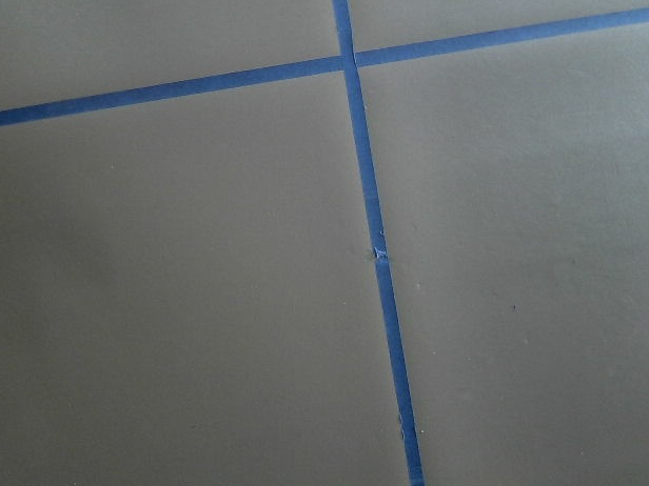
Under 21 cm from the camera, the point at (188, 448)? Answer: no
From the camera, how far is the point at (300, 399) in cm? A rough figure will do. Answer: 35 cm
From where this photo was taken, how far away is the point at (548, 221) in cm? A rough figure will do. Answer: 34 cm
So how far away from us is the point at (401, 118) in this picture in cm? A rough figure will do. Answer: 34 cm
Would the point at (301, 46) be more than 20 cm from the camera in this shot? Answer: yes
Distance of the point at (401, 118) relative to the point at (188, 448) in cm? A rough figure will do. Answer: 28 cm
